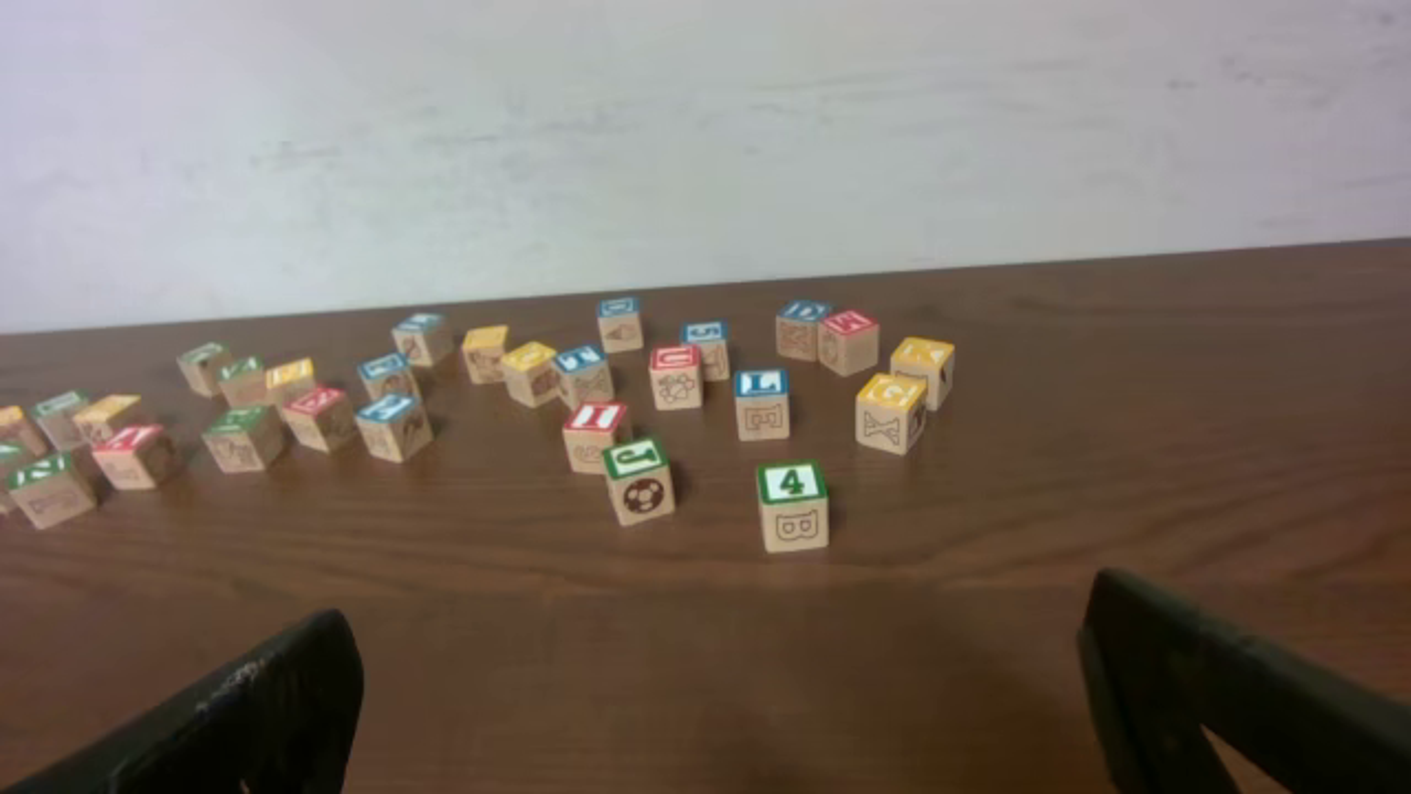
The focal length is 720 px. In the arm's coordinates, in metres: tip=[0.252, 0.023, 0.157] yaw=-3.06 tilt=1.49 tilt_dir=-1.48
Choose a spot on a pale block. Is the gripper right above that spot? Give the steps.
Pale block: pixel (889, 428)
Going straight down, the gripper lands: below the image
Gap right in the image: about 0.090 m
Gap up in the image: about 0.265 m
Image right, in the arm's axes = (cos(yaw), sin(yaw)) = (cos(-3.06), sin(-3.06)) = (-0.997, -0.082)
Image up, in the arm's axes = (-sin(yaw), cos(yaw)) = (0.082, -0.997)
Move = gap right * image right + gap up * image up = 0.090 * (-0.997, -0.082) + 0.265 * (0.082, -0.997) = (-0.068, -0.272) m
Target = tip + move = (0.252, 0.023) + (-0.068, -0.272) = (0.184, -0.249) m
Length of the move = sqrt((-0.068)^2 + (-0.272)^2) = 0.280 m
Lined up (within 0.02 m)? 0.280 >= 0.02, so no
